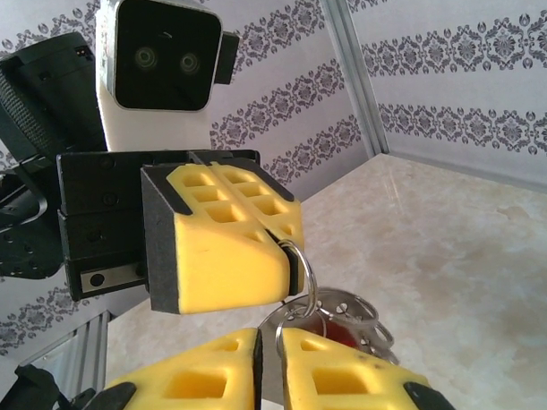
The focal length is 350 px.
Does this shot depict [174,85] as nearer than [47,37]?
Yes

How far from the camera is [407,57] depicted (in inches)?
26.01

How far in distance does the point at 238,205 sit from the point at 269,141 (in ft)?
2.193

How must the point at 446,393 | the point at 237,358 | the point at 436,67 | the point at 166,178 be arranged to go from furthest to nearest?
the point at 436,67
the point at 446,393
the point at 166,178
the point at 237,358

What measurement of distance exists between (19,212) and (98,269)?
11.0 centimetres

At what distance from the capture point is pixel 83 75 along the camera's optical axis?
0.195 meters

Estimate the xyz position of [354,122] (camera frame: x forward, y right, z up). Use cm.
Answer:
(84.6, 19.2, 19.7)

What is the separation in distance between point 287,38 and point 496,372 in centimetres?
66.5

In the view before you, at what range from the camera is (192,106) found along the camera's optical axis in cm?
16.3

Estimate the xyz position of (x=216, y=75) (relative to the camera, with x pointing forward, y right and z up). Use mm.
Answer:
(164, -27, 60)

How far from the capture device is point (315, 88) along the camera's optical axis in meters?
0.783

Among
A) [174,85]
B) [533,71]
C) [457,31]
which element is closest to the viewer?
[174,85]

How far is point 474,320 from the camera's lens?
393 mm

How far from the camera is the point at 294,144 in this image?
80.4 cm

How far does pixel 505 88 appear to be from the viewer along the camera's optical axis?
1.723ft

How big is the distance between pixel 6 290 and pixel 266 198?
2.451ft

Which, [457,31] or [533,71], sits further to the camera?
[457,31]

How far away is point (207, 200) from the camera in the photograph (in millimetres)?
127

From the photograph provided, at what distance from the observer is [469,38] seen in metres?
0.535

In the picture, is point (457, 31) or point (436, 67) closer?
point (457, 31)

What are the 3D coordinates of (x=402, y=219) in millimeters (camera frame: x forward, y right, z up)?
(595, 217, -25)

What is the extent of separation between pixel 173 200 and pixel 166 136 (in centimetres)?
5.8

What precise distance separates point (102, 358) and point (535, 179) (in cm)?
78.3
